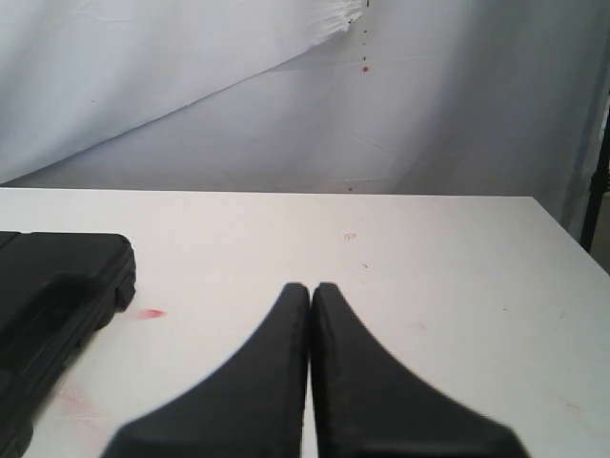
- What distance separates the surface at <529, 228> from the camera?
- Approximately 61.2 cm
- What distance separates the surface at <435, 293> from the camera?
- Approximately 48.5 cm
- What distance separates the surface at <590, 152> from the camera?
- Approximately 95.4 cm
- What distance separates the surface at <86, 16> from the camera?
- Approximately 85.5 cm
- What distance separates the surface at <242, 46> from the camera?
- Approximately 87.1 cm
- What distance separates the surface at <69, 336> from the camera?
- Approximately 36.8 cm
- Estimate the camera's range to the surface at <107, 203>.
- Approximately 67.1 cm
